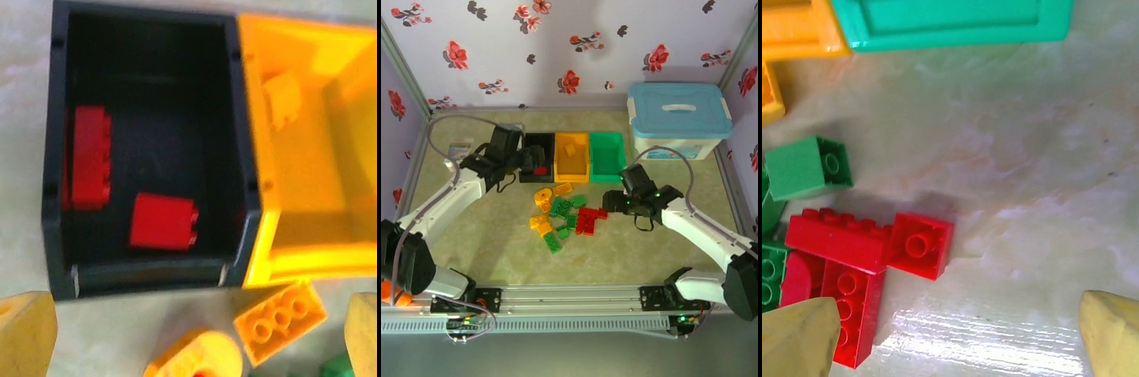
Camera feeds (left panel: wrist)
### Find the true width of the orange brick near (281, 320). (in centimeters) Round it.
The span of the orange brick near (281, 320) from edge to edge is 3 centimeters.

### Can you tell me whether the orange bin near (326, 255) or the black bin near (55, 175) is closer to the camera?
Between the orange bin near (326, 255) and the black bin near (55, 175), the one more in the foreground is the black bin.

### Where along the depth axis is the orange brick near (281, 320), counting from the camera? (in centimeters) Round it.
From where the picture was taken, the orange brick near (281, 320) is about 27 centimeters away.

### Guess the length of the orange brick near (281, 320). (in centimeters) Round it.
The longest visible dimension of the orange brick near (281, 320) is 6 centimeters.

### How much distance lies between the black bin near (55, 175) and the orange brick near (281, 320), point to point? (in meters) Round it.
In the real scene, the black bin near (55, 175) and the orange brick near (281, 320) are separated by 0.18 meters, point to point.

